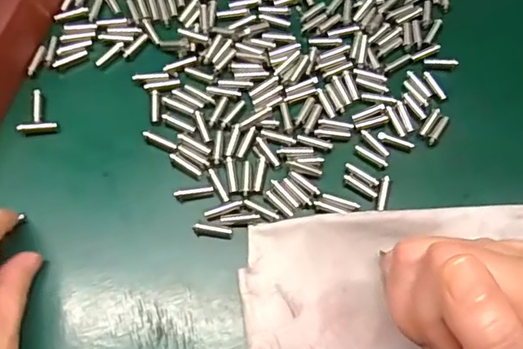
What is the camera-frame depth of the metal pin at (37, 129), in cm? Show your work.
Opposite edges: (15, 129), (59, 127)
Real size across the view ≈ 2.5 cm
Size in pixels = √((59 − 15)² + (129 − 127)²) = 44 px
Focal length ≈ 520 px
Depth = focal length × real size ÷ size in pixels = 520 × 2.5 ÷ 44 = 29.5 cm
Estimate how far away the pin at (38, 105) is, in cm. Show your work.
Opposite edges: (37, 88), (37, 122)
Real size across the view ≈ 2.0 cm
Size in pixels = 122 − 88 = 34 px
Depth = focal length × real size ÷ size in pixels = 520 × 2.0 ÷ 34 = 30.6 cm
